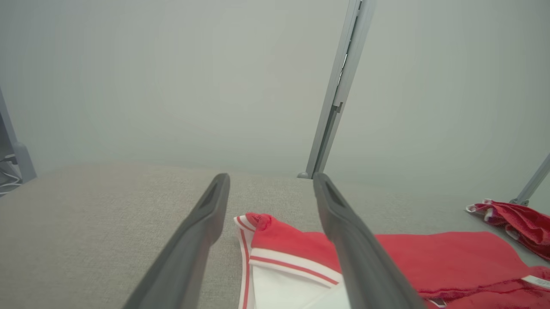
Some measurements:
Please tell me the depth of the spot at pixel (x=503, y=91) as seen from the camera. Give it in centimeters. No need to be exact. 70 centimeters.
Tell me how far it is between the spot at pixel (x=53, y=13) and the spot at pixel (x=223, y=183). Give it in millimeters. 740 millimeters.
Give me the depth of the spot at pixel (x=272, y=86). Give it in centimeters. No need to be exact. 62 centimeters.
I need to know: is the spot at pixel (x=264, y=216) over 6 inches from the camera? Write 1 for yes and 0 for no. 1
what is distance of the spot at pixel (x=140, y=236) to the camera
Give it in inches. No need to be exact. 10 inches.
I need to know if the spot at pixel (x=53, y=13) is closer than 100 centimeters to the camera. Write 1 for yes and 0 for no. 1
